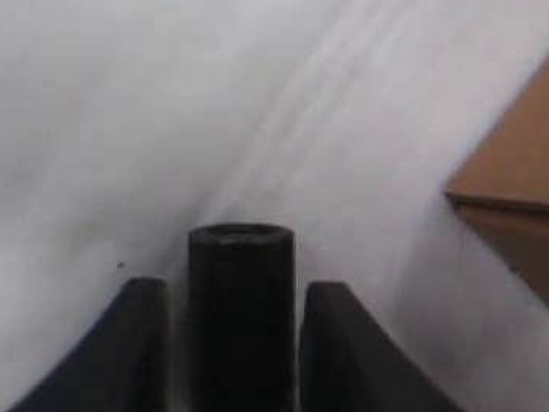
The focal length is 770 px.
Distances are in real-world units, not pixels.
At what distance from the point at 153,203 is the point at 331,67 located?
41 mm

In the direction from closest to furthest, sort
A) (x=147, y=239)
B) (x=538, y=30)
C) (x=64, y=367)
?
(x=64, y=367)
(x=147, y=239)
(x=538, y=30)

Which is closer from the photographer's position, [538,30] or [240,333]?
[240,333]

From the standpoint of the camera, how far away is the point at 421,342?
15.2cm

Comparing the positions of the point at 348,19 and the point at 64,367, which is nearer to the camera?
the point at 64,367

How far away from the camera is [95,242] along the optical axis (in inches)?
5.04

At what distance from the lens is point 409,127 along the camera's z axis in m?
0.147

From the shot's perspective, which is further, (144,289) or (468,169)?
(468,169)

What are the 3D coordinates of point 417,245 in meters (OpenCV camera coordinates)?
(0.027, 0.007, 0.150)

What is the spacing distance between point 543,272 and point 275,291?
5.2 cm

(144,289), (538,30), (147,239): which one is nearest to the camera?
(144,289)

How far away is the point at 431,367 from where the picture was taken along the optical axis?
15.3 cm

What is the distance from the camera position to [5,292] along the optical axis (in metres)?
0.123

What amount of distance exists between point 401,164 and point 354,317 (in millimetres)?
50

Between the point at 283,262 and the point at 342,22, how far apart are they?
0.048 metres

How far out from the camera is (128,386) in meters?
0.086

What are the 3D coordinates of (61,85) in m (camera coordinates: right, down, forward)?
(-0.035, -0.020, 0.124)

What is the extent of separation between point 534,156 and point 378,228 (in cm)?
3.0

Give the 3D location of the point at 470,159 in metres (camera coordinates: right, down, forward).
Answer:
(0.038, -0.009, 0.151)

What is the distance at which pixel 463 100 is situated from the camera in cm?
15.1

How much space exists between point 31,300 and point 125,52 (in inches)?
1.71

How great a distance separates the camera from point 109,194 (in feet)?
0.420

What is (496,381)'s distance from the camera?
0.159 metres
